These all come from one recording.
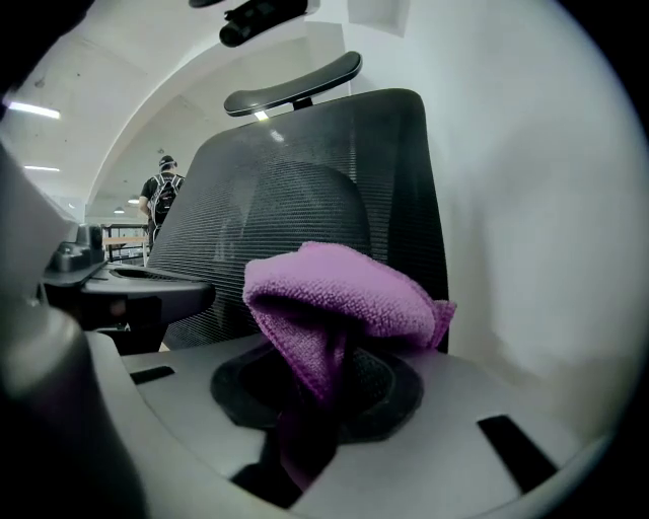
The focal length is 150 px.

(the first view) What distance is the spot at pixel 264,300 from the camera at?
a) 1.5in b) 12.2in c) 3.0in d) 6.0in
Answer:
c)
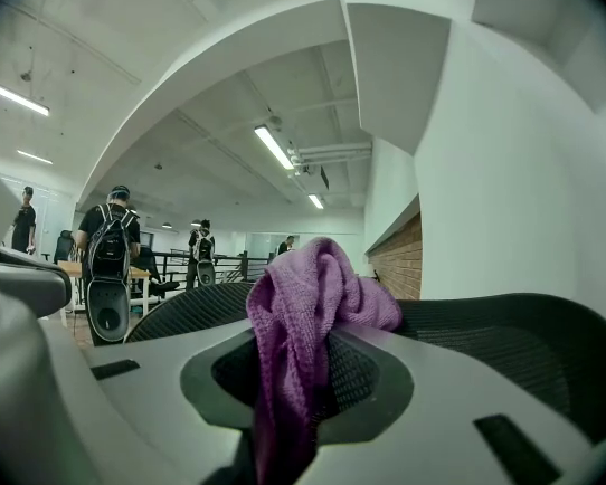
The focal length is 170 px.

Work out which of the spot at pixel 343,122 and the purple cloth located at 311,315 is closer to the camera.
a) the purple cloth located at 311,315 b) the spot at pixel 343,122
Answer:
a)
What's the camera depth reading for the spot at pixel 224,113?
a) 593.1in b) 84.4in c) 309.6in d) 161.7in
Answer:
b)
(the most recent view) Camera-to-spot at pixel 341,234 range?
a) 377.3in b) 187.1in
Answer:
b)
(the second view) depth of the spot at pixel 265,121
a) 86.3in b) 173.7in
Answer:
a)
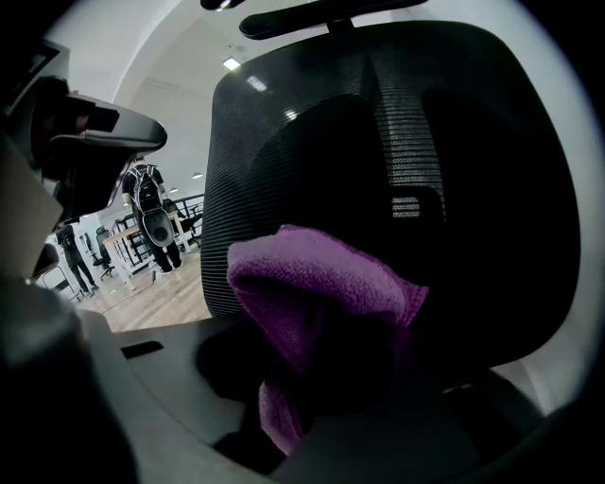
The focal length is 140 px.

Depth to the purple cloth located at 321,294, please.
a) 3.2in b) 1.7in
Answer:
a)
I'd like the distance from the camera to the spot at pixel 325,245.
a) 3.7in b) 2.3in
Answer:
a)
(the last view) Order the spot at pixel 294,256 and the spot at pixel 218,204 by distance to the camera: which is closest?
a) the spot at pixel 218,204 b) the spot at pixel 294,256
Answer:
b)
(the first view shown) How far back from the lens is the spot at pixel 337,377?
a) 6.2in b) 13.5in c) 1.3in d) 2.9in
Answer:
d)
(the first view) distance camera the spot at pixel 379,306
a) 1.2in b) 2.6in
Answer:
b)
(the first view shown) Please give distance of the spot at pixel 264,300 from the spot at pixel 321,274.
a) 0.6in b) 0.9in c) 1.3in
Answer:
c)
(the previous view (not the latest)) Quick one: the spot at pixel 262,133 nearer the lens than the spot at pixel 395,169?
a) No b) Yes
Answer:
a)
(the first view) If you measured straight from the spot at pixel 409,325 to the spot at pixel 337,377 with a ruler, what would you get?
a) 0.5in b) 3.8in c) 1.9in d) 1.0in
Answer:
c)
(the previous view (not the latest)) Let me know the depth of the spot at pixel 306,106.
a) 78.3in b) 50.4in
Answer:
a)
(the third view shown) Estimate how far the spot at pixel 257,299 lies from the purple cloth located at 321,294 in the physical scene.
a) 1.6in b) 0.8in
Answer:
a)
